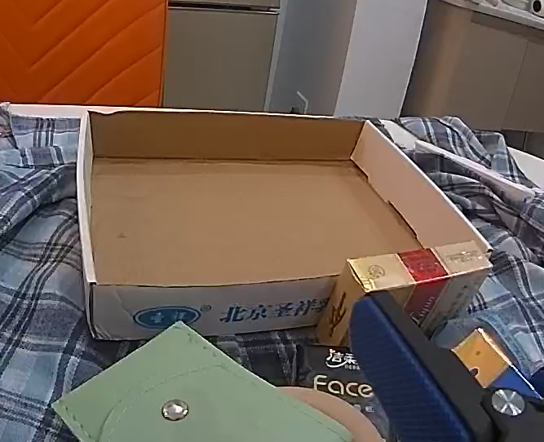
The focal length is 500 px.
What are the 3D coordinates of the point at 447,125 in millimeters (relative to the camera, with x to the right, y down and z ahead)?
(208, -101, 552)

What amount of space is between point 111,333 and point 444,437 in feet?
0.600

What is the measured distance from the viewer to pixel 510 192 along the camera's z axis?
0.405 meters

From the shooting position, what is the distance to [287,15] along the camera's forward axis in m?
1.633

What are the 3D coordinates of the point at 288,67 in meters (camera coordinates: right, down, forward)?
(0.068, -0.520, 1.671)

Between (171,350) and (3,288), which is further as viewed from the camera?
(3,288)

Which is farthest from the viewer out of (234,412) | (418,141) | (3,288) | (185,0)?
(185,0)

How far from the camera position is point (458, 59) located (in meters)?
1.420

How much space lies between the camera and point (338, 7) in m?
1.324

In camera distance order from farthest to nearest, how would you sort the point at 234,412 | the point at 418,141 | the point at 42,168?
the point at 418,141 → the point at 42,168 → the point at 234,412

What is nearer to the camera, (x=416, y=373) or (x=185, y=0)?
(x=416, y=373)

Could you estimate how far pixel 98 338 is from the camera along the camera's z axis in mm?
227

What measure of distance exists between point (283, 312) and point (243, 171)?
0.166 m

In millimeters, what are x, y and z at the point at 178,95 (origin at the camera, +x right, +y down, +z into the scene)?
(-216, -295, 1133)

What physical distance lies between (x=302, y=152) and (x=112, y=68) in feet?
1.011

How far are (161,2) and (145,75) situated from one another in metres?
0.095

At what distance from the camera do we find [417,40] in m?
1.358

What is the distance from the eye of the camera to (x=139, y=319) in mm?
227

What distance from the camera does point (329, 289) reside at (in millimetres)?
255

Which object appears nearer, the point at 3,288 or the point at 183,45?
the point at 3,288

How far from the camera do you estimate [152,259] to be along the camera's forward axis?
290 mm

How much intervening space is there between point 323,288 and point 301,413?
3.36 inches

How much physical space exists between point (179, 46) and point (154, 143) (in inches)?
30.48
